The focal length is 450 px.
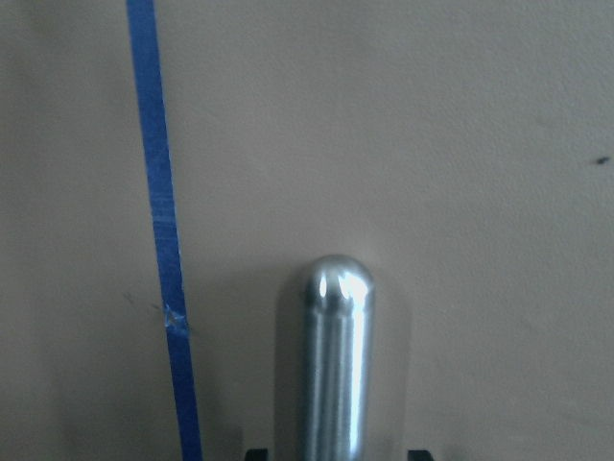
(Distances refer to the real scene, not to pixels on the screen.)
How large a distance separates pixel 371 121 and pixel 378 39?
0.022 metres

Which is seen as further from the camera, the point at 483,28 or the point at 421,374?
the point at 421,374

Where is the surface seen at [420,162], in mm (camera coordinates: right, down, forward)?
(34, -21, 134)

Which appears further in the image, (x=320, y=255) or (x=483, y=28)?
(x=320, y=255)

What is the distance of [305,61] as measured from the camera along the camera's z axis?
0.132 m

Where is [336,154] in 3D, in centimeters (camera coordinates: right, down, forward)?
(0.9, -2.4, 13.8)

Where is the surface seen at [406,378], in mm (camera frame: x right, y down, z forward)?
(35, 52, 158)

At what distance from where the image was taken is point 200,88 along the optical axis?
0.143 meters

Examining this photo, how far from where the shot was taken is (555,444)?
152 mm

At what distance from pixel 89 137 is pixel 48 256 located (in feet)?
0.182

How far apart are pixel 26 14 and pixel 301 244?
0.396 feet

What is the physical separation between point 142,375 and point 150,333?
0.070ft

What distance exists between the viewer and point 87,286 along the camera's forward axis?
0.179 meters

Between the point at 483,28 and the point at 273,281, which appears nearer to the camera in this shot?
the point at 483,28

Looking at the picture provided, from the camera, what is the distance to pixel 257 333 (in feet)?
0.548

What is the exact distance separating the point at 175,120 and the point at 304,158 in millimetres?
46

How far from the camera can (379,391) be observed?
0.162 metres

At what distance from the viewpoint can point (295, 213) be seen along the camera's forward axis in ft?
0.484

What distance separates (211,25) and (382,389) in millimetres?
135

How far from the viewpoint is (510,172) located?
0.423 feet

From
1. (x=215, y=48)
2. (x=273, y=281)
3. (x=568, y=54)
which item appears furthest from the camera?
(x=273, y=281)

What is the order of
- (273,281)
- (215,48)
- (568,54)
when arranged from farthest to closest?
(273,281) > (215,48) > (568,54)

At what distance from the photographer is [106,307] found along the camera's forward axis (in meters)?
0.180
